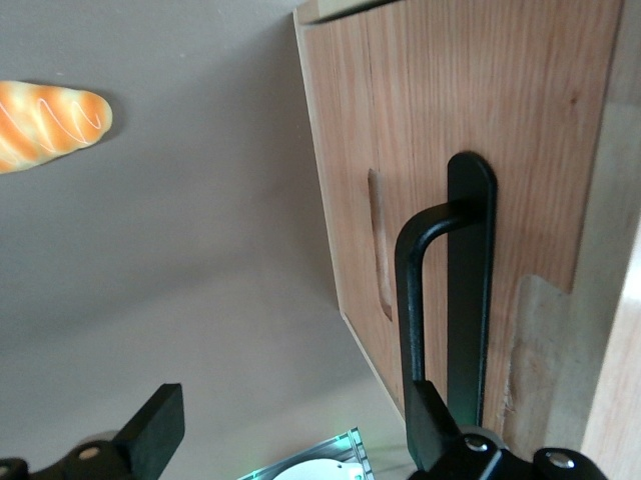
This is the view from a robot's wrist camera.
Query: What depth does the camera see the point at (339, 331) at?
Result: 0.505 metres
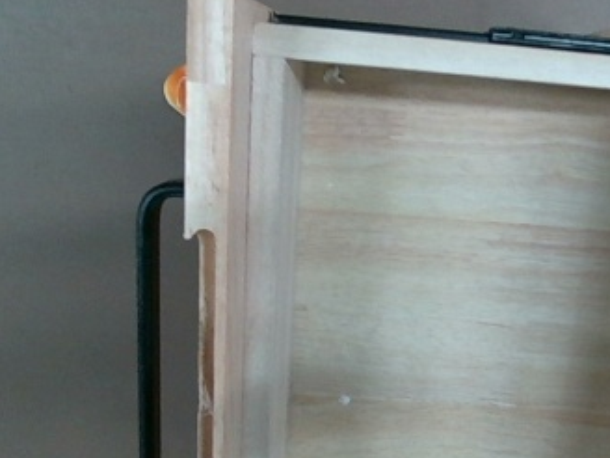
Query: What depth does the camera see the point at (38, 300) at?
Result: 0.639 metres
